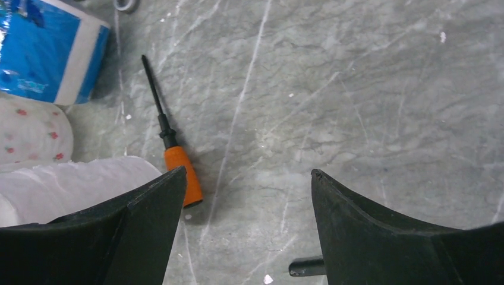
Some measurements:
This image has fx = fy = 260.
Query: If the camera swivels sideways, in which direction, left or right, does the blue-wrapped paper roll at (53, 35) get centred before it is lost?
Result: left
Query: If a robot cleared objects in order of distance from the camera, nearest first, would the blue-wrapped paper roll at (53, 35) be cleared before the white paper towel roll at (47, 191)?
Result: no
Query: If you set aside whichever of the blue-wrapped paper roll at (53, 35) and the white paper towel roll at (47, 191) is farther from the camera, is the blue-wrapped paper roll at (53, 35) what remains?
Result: no
